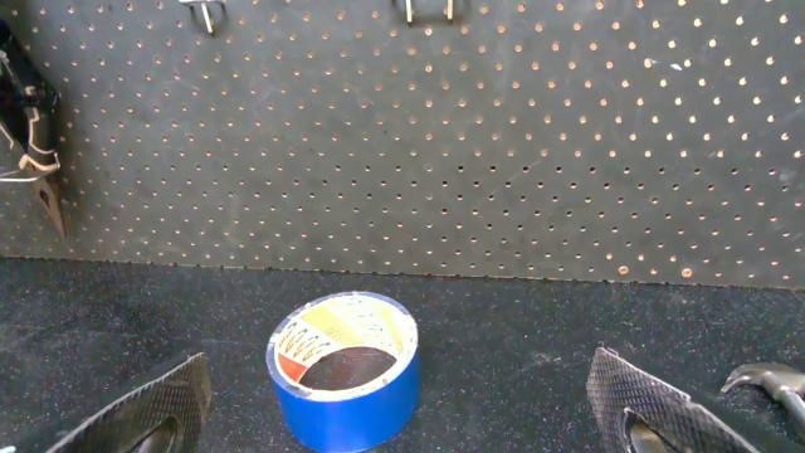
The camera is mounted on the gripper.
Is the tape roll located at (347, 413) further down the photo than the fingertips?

Yes.

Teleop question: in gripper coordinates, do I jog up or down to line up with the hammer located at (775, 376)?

Down.

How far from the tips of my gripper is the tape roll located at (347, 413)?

14.8 cm.

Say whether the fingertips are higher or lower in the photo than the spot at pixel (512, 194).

Lower.

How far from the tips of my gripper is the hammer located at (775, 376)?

28.0 cm.

